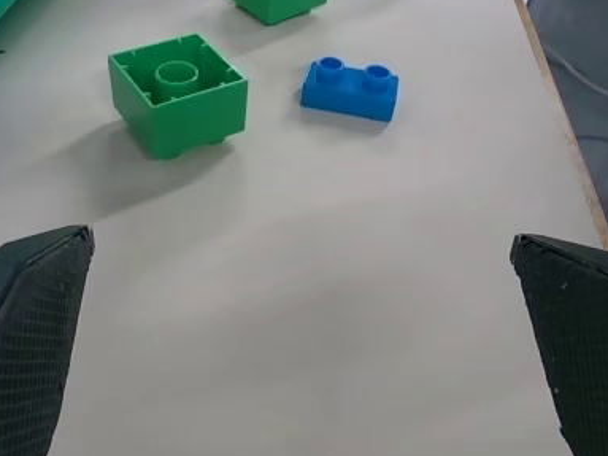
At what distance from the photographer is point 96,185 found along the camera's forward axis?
18.2cm

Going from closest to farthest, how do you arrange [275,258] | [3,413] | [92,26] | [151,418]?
[3,413] < [151,418] < [275,258] < [92,26]

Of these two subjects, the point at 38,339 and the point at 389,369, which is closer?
the point at 38,339

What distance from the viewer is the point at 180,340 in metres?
0.15

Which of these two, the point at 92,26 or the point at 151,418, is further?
the point at 92,26

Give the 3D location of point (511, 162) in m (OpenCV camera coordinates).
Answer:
(0.067, -0.021, 0.208)

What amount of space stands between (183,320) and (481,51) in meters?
0.17

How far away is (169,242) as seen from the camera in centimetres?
17.0

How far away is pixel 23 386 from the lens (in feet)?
0.23

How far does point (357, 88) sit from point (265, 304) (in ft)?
0.30

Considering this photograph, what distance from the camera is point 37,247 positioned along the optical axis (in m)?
0.08

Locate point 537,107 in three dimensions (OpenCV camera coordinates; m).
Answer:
(0.084, -0.044, 0.230)

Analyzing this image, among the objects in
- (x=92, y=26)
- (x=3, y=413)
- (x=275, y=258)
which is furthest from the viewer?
(x=92, y=26)

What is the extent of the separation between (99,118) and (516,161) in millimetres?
138

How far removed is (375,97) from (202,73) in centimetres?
5.8

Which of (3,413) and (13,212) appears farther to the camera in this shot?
(13,212)

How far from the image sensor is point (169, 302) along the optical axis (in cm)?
15.5

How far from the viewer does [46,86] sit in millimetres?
213

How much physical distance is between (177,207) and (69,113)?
5.8 cm

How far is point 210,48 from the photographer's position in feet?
0.64

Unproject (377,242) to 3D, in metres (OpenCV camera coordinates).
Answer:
(0.020, 0.004, 0.177)

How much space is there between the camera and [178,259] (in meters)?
0.17

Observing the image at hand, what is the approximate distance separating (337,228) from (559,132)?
0.09 meters
